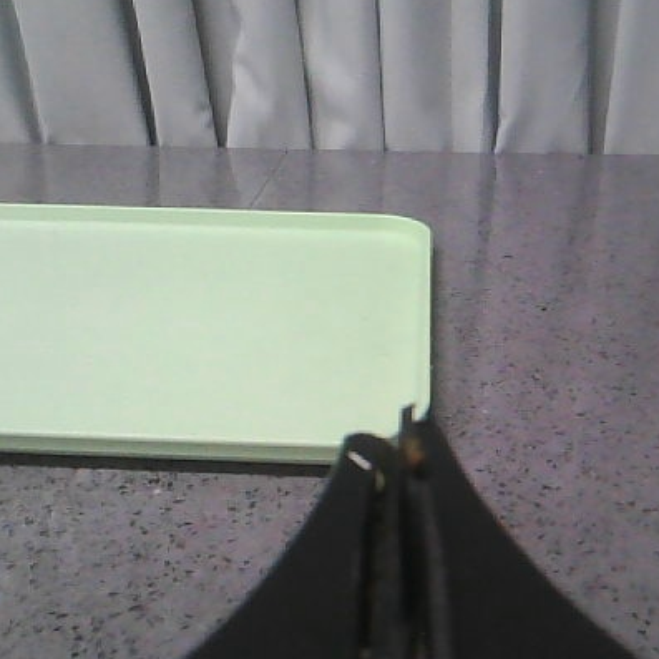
How far is the tray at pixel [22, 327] laterally from where the fingertips are?
That's 17.2 centimeters to the left.
How far forward, along the gripper's axis, is the tray from the tips of the jaws?
Roughly 25.1 centimeters.
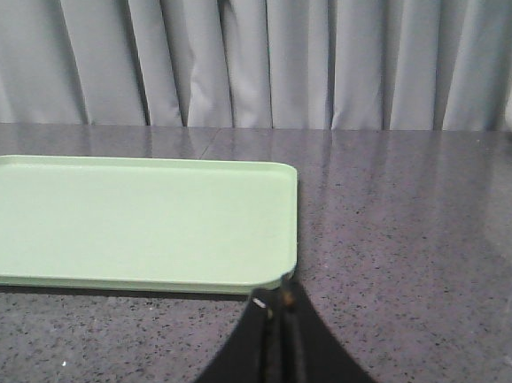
How far is the tray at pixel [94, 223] laterally from where the fingertips are?
That's 15.8 centimeters to the left.
How far forward, along the gripper's axis, is the tray from the tips of the jaws?
Roughly 25.2 centimeters.
